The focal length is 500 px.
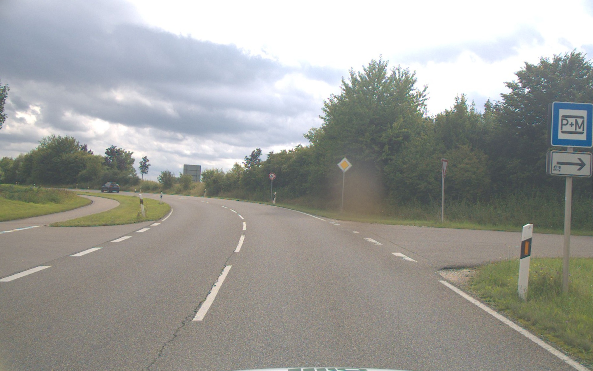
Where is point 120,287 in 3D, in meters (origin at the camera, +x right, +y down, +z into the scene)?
(-2.69, 1.49, 7.42)

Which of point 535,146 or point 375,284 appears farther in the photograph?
point 535,146

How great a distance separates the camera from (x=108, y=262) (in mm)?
9914

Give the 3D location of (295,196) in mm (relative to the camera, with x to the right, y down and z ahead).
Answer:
(-576, 1208, 46591)

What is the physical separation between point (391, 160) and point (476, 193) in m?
5.49

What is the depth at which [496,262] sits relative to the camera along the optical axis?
30.9 ft

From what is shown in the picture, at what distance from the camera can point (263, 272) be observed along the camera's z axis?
8705mm

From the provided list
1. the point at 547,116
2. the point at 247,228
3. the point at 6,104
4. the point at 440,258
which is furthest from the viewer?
the point at 6,104

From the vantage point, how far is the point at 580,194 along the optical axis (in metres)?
24.3

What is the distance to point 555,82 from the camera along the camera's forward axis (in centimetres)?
2536

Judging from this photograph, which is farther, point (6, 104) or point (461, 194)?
point (6, 104)

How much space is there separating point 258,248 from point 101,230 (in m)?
7.91

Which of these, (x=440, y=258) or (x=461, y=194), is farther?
(x=461, y=194)

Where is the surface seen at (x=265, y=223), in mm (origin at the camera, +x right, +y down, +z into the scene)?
(-1434, 1598, 20117)

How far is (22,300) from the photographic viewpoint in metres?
6.66

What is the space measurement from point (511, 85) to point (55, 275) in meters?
25.6

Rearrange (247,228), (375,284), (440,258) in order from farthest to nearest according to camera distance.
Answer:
(247,228) → (440,258) → (375,284)

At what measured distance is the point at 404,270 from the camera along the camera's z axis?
8991mm

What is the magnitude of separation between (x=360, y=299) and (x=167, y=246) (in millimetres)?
7198

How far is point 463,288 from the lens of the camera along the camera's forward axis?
297 inches

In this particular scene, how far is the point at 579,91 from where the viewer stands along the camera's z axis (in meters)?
25.1

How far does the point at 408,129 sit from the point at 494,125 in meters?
6.43

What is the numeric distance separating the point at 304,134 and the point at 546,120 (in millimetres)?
22841
